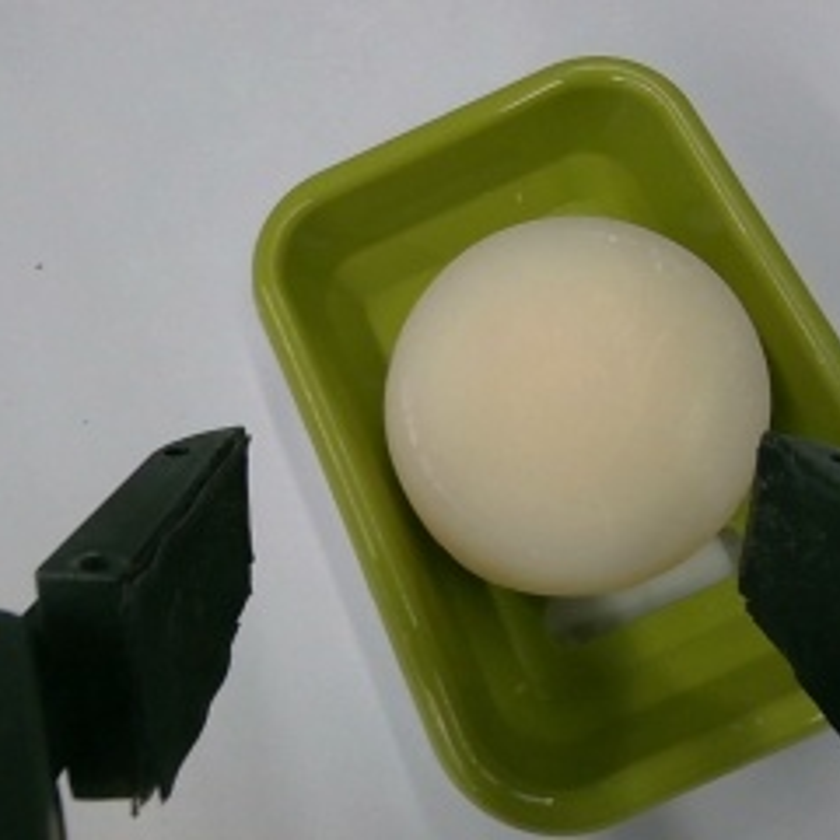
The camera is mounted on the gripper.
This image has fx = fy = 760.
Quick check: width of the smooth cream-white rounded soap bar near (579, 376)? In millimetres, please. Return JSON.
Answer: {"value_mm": 64}
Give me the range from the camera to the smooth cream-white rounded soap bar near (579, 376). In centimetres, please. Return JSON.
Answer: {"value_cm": 12.1}
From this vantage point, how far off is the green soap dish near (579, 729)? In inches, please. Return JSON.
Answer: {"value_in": 5.3}
